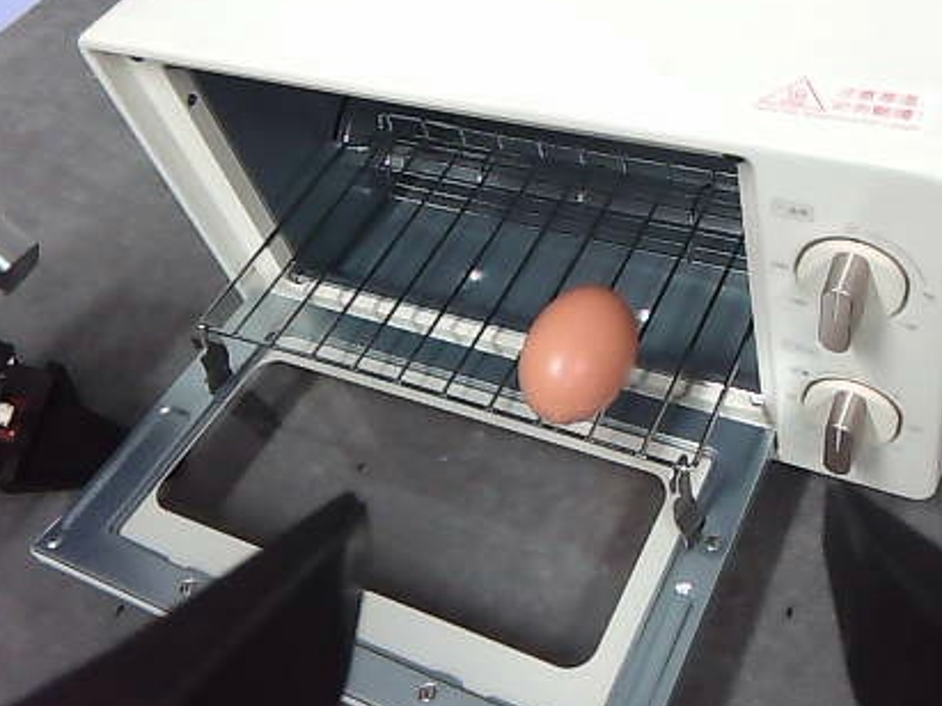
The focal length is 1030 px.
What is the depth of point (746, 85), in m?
0.330
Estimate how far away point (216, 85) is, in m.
0.472
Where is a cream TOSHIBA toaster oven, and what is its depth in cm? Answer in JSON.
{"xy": [480, 65], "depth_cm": 36.3}
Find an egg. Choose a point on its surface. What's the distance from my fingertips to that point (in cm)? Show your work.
Where the fingertips would meet: pixel (601, 522), depth ≈ 12.3 cm
Egg: pixel (578, 356), depth ≈ 40.5 cm
Ahead = object depth − fingertip depth = 40.5 − 12.3 = 28.2 cm
Right of the fingertips ≈ -0.7 cm
Down from the fingertips ≈ 0.3 cm
Distance = √(ahead² + right² + down²) = √(28.2² + (-0.7)² + 0.3²) = 28.2 cm
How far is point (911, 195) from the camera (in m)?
0.299
